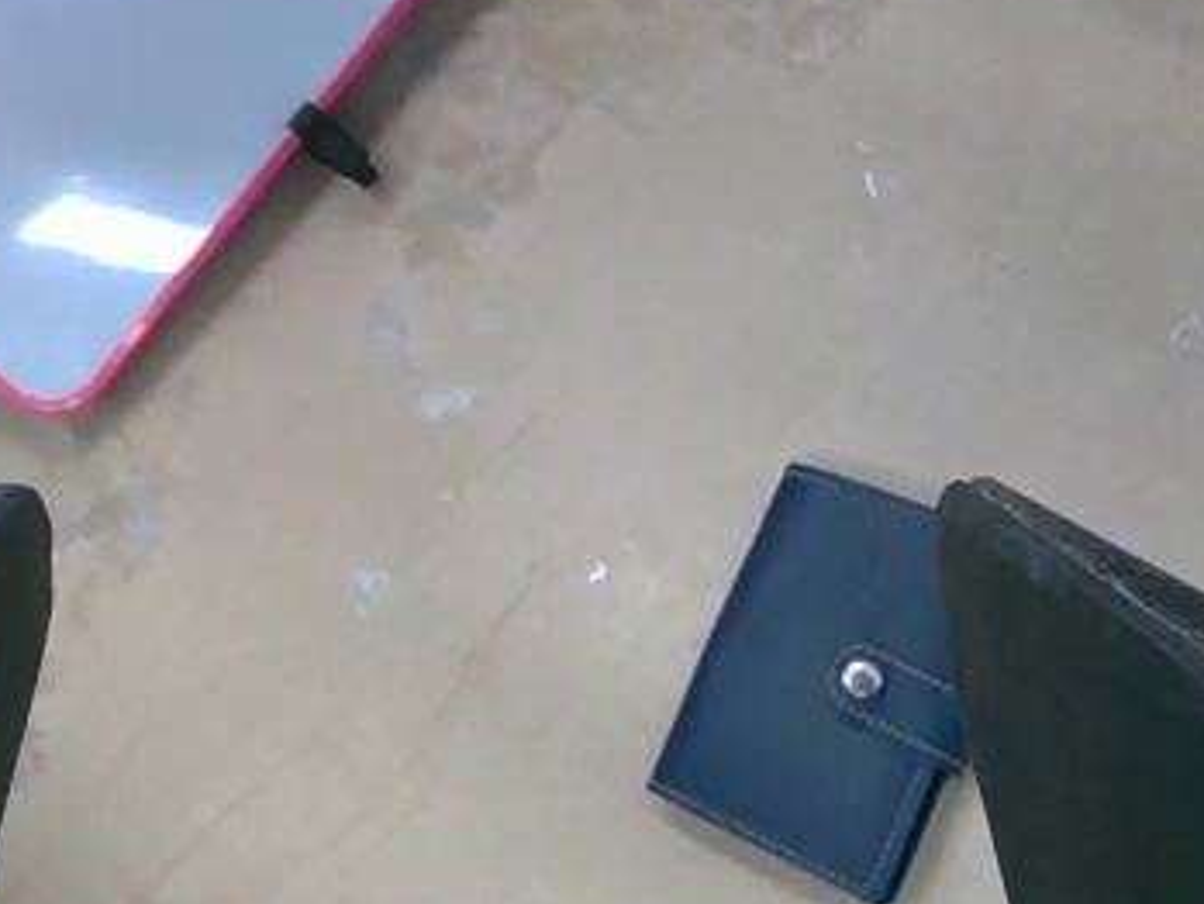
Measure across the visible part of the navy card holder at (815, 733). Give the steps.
Actual span ~ 10.4 cm
Edges: (766, 851), (925, 507)
Span in the image = sqrt((925 - 766)**2 + (851 - 507)**2) = 379 px
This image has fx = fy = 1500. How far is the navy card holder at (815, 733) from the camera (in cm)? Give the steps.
Distance = focal length * actual span / span in the image = 1500 * 10.4 / 379 = 41.2 cm
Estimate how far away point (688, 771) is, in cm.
42.5
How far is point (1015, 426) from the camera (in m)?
0.430
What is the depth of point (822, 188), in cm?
48.5
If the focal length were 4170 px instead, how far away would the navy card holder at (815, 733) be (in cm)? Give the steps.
Distance = focal length * actual span / span in the image = 4170 * 10.4 / 379 = 114.4 cm
